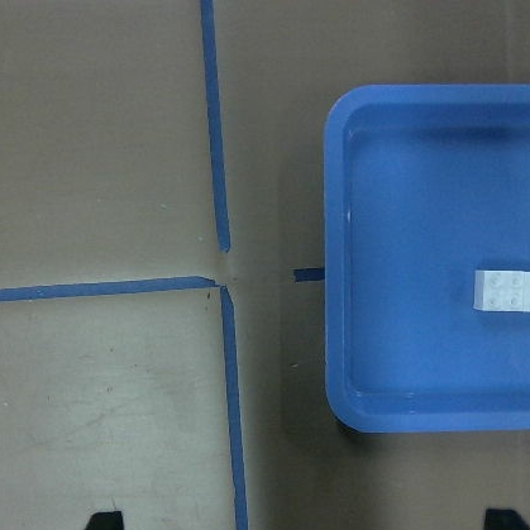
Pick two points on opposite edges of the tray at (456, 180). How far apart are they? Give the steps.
Actual span ≈ 26.4 cm
Edge pixels: (493, 85), (493, 428)
Apparent span = 428 − 85 = 343 px
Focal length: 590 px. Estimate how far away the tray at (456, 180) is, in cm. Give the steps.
Depth = focal length × actual span / apparent span = 590 × 26.4 / 343 = 45.4 cm
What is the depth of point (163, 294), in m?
0.479
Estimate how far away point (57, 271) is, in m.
0.476
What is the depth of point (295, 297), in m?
0.482
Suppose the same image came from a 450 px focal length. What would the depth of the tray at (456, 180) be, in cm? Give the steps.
Depth = focal length × actual span / apparent span = 450 × 26.4 / 343 = 34.6 cm
